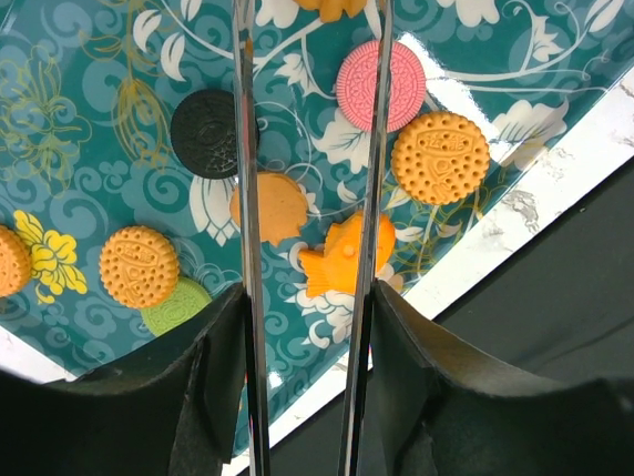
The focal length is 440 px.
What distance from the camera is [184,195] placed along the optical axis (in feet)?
0.81

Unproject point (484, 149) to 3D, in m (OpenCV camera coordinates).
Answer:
(0.084, -0.044, 0.217)

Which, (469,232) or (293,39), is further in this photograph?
(469,232)

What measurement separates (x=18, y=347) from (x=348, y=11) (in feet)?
0.99

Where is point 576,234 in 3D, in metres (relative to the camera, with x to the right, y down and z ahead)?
(0.145, -0.002, 0.242)

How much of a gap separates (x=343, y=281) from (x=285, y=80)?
111mm

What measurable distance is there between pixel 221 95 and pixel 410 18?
101 millimetres

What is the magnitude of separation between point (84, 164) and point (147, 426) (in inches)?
8.93

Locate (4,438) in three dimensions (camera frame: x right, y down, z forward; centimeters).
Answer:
(-2.7, 1.7, 3.6)

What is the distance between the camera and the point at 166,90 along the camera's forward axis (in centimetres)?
22.9

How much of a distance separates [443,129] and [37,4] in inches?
8.56

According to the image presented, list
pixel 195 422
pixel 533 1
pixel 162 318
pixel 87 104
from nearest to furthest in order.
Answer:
pixel 195 422 → pixel 533 1 → pixel 87 104 → pixel 162 318

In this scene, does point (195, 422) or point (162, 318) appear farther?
point (162, 318)

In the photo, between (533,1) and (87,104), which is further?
(87,104)

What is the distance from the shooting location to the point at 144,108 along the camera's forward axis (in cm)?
23.2

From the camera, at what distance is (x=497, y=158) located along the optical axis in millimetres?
230

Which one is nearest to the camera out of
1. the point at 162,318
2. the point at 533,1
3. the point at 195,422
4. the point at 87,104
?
the point at 195,422

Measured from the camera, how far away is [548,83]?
0.22 metres

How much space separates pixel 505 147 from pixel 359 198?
8.1cm

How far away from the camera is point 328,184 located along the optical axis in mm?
239

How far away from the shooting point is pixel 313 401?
0.959 feet

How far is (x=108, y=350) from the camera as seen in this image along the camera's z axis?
0.28 meters

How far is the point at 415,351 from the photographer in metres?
0.09
